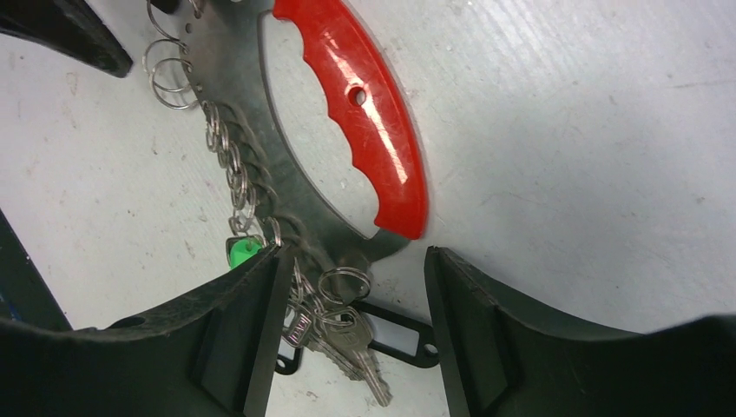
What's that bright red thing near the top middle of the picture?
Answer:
It's a red handle with finger grooves, attached to a curved metal piece.
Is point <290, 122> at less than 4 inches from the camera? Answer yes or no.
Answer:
no
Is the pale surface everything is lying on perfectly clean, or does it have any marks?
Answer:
It isn't clean; it's dotted with small dark specks and faint scuffs.
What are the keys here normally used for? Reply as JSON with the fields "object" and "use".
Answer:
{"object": "keys", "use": "opening and closing locks"}
